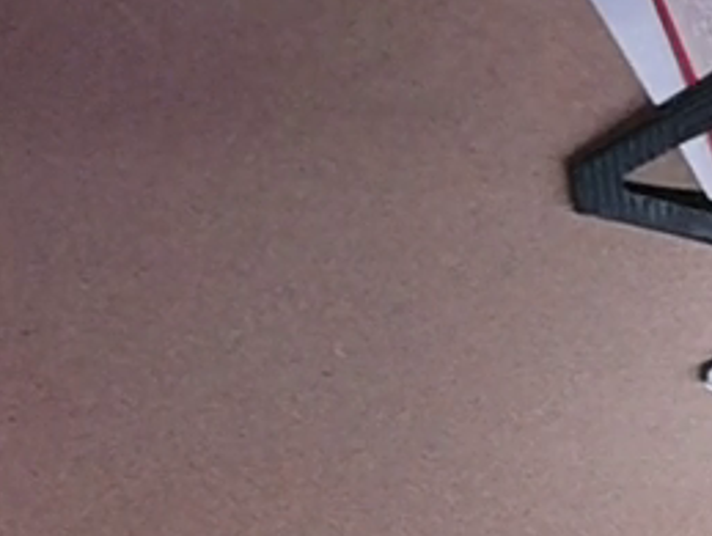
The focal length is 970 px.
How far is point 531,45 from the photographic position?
27.2 cm

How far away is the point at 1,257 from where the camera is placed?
0.289 m

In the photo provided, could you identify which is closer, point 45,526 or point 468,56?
point 468,56

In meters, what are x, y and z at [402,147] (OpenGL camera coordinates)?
(0.013, 0.035, -0.280)

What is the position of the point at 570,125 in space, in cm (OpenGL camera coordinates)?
(6.2, 4.1, -27.5)

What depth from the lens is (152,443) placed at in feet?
0.953

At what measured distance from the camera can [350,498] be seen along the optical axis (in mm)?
290

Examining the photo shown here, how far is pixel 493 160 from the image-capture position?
10.97 inches

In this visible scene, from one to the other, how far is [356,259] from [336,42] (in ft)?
0.208

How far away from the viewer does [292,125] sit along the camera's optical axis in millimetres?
281

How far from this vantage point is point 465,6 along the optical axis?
27.2cm

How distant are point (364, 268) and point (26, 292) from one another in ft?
0.343

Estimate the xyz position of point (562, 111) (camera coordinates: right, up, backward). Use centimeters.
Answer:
(6.0, 4.5, -27.5)

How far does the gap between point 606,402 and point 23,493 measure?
7.30 inches

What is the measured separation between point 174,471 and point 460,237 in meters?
0.112

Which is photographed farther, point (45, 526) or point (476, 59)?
point (45, 526)

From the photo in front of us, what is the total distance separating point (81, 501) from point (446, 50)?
0.179m

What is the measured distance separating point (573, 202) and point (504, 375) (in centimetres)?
5.5

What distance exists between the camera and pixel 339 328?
11.25 inches

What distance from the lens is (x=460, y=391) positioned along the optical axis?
287 mm
